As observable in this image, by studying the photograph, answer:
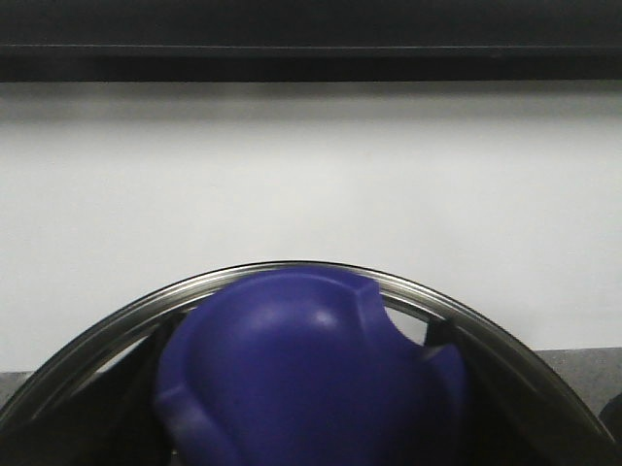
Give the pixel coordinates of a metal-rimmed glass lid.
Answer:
(292, 276)

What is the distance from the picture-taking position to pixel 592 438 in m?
0.068

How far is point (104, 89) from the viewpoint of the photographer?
1.153 feet

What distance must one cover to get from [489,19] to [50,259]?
393 millimetres

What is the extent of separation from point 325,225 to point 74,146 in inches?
8.28

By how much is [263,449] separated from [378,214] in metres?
0.339

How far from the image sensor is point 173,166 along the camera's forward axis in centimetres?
38.4

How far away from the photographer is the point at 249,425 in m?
0.093

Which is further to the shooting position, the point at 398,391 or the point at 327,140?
the point at 327,140

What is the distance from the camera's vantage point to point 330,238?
431 mm

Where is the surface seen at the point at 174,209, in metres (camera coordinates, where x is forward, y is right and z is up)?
(0.404, -0.115, 0.004)

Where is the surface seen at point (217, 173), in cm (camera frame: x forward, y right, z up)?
(39.0, -7.7, 3.3)

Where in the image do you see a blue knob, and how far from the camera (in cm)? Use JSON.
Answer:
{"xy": [301, 374], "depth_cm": 10.3}

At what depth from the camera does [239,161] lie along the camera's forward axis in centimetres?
38.7

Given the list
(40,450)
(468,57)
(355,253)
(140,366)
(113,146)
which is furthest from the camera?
(355,253)

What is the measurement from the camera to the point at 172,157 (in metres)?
0.381

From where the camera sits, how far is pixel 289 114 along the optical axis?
0.370 meters

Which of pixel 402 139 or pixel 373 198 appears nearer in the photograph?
pixel 402 139

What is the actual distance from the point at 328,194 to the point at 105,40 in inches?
7.98
